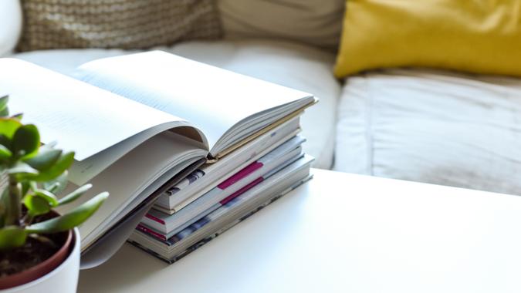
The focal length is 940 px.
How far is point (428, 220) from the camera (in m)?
0.977
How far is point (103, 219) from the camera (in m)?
0.846
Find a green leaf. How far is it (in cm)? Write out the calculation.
Location: (69, 217)
Endpoints: (27, 232), (108, 195)
Span in pixels = √((108 - 27)² + (232 - 195)²) = 89 px
Physical span ≈ 6.9 cm
Distance from the camera = focal length × physical span / span in pixels = 940 × 6.9 / 89 = 72.9 cm
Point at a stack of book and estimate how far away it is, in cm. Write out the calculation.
Location: (223, 194)
Endpoints: (140, 247), (303, 142)
Span in pixels = √((303 - 140)² + (247 - 142)²) = 194 px
Physical span ≈ 19.4 cm
Distance from the camera = focal length × physical span / span in pixels = 940 × 19.4 / 194 = 94.0 cm
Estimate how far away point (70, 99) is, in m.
0.927
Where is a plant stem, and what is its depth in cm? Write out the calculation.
Location: (14, 203)
Endpoints: (13, 224), (14, 176)
Span in pixels = √((14 - 13)² + (224 - 176)²) = 48 px
Physical span ≈ 3.8 cm
Distance from the camera = focal length × physical span / span in pixels = 940 × 3.8 / 48 = 74.4 cm
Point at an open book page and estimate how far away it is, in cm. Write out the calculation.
Location: (192, 90)
Endpoints: (79, 69), (310, 102)
Span in pixels = √((310 - 79)² + (102 - 69)²) = 233 px
Physical span ≈ 24.4 cm
Distance from the camera = focal length × physical span / span in pixels = 940 × 24.4 / 233 = 98.4 cm
